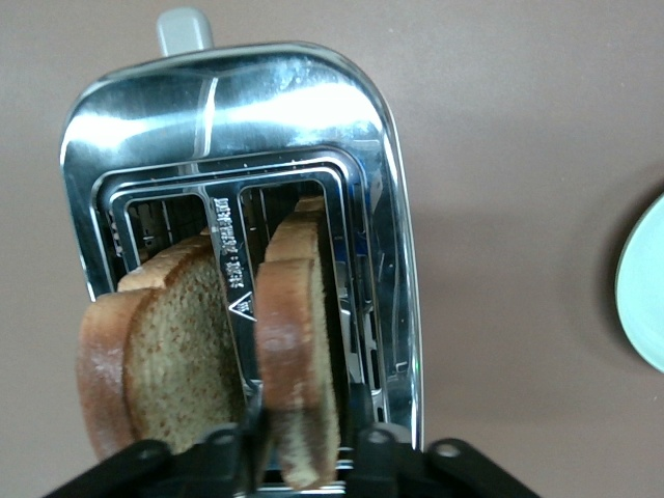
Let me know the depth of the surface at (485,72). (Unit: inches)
approximately 12.2 inches
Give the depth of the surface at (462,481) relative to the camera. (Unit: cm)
approximately 9.6 centimeters
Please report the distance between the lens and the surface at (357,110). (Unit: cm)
approximately 15.3 centimeters
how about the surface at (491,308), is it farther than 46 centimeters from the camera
nope
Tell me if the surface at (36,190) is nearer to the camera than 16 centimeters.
nope
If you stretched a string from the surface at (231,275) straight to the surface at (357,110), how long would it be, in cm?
approximately 8.7 centimeters
